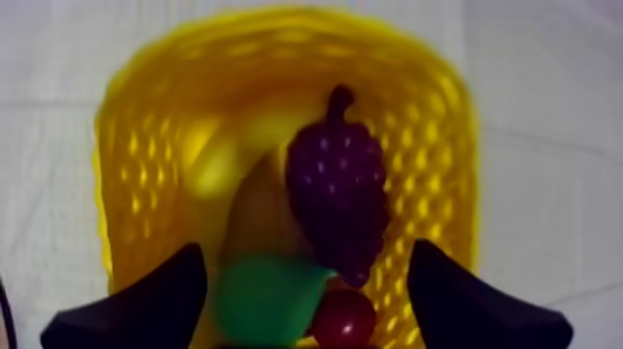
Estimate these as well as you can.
Q: Locate the small red fruit with one point.
A: (x=343, y=318)
Q: In this picture, how far from the camera is point (x=32, y=21)? No need to be exact.
A: 20 centimetres
